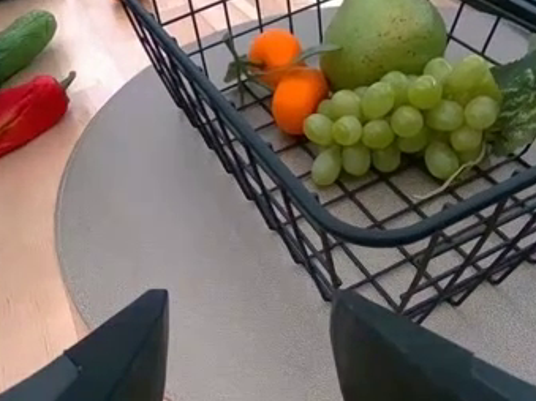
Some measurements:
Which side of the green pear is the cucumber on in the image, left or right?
Left.

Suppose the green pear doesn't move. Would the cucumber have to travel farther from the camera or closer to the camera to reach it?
Closer.

